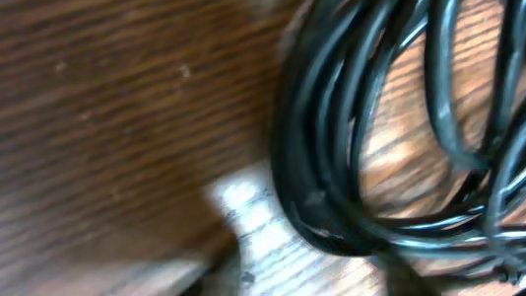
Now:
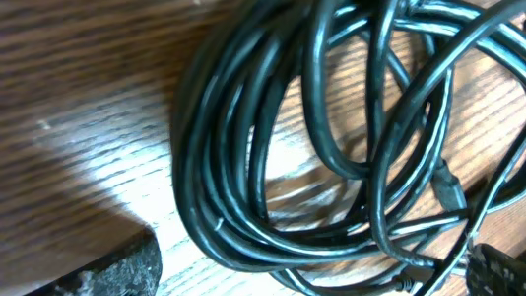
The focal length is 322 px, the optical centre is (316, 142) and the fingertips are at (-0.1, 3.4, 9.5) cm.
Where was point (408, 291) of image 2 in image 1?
[513, 283]
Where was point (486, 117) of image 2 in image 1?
out of view
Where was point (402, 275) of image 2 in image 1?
[507, 267]
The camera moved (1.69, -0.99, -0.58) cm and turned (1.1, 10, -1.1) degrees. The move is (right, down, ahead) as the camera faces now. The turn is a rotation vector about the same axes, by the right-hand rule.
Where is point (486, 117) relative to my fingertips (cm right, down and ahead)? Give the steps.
Same point in image 1: out of view, so can't triangulate
Depth by eye ≈ 15.2 cm
Right of the camera = (x - centre x) * depth / focal length = (486 - 316) * 15.2 / 322 = 8.0 cm
Down from the camera = (y - centre y) * depth / focal length = (117 - 142) * 15.2 / 322 = -1.2 cm
Offset = (right, down, depth) - fingertips = (8.0, -1.2, 15.2) - (-0.1, 3.4, 9.5) = (8.1, -4.6, 5.7) cm
Between the fingers? no
